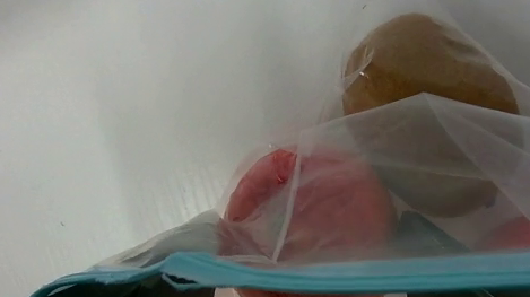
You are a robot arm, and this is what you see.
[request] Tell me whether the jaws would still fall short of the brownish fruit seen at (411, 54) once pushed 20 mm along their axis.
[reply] yes
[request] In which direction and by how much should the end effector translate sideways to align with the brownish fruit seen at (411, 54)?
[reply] Probably 32 mm to the right.
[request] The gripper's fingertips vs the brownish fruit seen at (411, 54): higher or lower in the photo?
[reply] In the photo, the gripper's fingertips appear lower than the brownish fruit seen at (411, 54).
